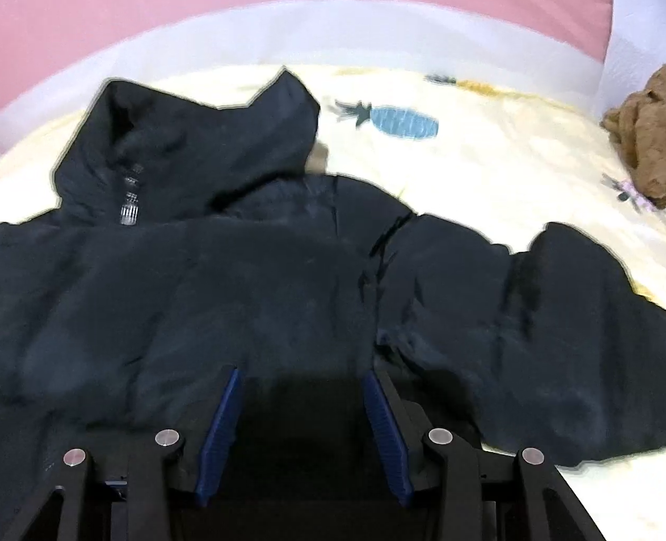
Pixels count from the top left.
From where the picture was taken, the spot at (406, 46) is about 53.5 cm away.
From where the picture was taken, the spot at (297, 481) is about 10.6 cm away.
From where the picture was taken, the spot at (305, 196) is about 23.3 cm away.
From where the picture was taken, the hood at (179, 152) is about 25.9 cm away.
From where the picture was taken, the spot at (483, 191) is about 33.2 cm away.
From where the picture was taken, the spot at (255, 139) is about 25.0 cm away.
